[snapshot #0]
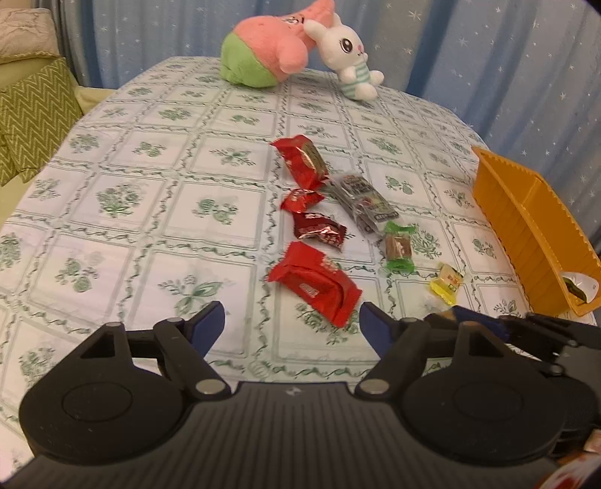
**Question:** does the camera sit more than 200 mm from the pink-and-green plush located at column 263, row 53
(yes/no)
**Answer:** yes

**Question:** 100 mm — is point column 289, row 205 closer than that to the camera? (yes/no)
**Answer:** no

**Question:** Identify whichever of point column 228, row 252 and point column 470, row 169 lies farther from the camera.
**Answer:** point column 470, row 169

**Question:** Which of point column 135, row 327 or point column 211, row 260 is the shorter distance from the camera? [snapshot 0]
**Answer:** point column 135, row 327

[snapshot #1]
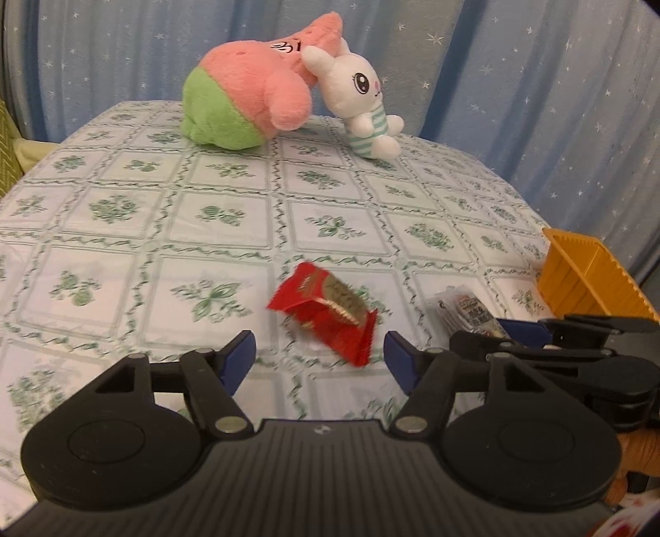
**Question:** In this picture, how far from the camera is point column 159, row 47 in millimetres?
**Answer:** 531

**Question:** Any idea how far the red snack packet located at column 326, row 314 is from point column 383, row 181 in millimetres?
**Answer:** 247

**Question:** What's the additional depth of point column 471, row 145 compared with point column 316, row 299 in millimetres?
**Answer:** 505

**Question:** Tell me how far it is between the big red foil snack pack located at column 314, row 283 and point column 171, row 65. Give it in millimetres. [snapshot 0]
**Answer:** 594

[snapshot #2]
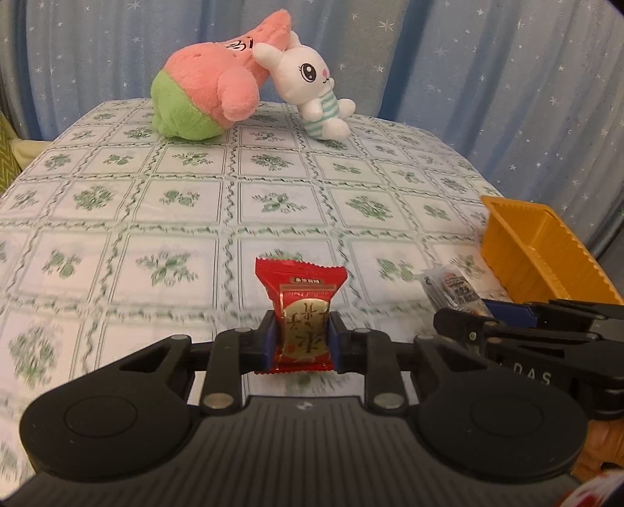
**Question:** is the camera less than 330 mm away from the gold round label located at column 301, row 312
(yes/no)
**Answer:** yes

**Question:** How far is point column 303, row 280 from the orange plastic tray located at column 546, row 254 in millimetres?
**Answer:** 417

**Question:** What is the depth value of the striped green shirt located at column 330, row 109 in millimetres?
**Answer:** 397

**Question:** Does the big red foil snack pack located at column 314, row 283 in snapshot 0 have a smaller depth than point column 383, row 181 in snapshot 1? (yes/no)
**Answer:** yes

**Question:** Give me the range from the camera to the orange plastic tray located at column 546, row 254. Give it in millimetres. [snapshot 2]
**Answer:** 333

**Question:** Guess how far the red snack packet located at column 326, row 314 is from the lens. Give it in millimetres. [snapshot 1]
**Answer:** 173

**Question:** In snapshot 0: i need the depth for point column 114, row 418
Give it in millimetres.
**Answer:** 42

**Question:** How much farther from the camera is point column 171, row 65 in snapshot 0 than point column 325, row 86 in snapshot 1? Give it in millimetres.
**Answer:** 165

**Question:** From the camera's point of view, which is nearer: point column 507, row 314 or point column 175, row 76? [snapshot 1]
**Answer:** point column 507, row 314

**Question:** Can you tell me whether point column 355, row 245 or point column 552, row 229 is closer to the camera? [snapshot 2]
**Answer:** point column 355, row 245

